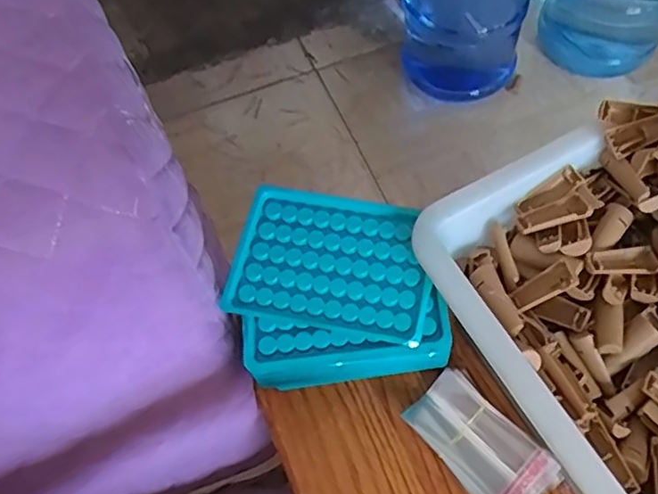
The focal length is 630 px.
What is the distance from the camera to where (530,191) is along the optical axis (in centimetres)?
42.9

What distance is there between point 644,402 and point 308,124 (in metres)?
1.00

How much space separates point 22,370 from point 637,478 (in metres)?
0.36

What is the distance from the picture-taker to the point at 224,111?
1315 mm

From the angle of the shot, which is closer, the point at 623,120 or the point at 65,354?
the point at 65,354

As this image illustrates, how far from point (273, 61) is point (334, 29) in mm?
156

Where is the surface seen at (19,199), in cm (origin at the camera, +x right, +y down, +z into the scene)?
(-14.5, -2.2, 31.1)

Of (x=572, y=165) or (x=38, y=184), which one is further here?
(x=572, y=165)

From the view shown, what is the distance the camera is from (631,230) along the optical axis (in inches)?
17.01

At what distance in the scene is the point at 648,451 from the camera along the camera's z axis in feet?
1.24

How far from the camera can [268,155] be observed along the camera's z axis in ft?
4.16

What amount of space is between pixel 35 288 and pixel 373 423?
258mm

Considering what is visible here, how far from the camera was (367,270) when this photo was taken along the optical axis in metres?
0.42

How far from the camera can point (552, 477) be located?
428 millimetres

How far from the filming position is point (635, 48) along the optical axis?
49.15 inches

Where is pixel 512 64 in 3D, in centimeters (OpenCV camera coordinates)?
(36.3, -36.2, 122.4)

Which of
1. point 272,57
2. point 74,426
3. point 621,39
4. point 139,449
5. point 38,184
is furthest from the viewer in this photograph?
point 272,57

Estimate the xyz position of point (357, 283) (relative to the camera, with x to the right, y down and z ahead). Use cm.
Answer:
(1.9, 2.4, 41.4)

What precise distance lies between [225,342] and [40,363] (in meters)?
0.11

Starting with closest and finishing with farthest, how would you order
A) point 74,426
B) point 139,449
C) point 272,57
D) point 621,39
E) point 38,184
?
point 38,184
point 74,426
point 139,449
point 621,39
point 272,57

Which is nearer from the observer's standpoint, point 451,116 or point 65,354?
point 65,354

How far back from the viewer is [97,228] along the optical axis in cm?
31.5

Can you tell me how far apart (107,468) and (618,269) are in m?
0.38
